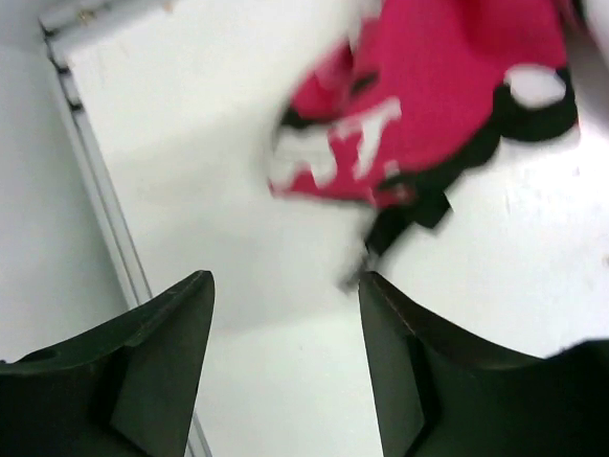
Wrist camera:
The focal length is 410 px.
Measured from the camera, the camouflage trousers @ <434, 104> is 23.9cm away.
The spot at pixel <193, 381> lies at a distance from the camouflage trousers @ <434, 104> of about 20.0cm.
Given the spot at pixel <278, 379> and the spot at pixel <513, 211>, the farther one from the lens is the spot at pixel <278, 379>.
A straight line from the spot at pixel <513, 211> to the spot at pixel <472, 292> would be 5.5cm long.
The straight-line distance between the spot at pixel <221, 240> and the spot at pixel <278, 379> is 11.0cm.
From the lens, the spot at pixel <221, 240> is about 28.9cm away.
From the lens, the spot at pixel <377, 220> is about 26.2cm away.
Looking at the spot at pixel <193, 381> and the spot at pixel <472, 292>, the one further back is the spot at pixel <472, 292>.
